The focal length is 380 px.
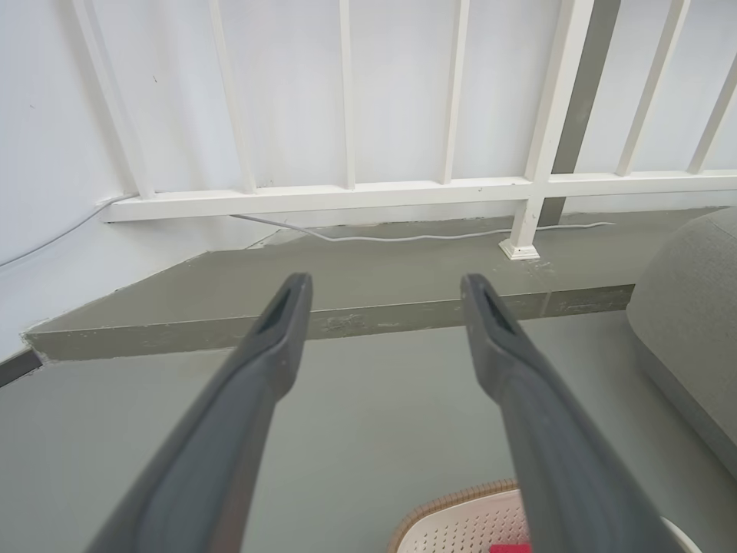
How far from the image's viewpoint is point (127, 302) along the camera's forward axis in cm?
75.4

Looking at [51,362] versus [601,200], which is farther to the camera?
[601,200]

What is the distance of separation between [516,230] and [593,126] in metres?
0.354

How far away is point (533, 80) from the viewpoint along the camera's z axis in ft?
2.901

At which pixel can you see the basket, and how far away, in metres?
(459, 518), 0.408 metres

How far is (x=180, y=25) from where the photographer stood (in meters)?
0.661

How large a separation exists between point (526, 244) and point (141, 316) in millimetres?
821

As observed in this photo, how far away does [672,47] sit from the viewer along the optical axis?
0.642 meters

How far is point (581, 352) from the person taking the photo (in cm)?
72.8

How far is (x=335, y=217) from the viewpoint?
100.2 centimetres

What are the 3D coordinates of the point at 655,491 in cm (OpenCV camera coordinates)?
(40.2, 30.2, 51.3)

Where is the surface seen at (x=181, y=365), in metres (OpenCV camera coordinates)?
(-0.353, 0.167, 0.718)

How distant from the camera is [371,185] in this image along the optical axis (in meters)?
0.751

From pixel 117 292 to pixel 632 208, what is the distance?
4.408 ft

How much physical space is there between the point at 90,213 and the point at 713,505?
108.5 centimetres

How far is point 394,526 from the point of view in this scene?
0.498 meters

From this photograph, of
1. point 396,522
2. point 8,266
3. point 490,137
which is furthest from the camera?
point 490,137

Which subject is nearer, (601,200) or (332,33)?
(332,33)
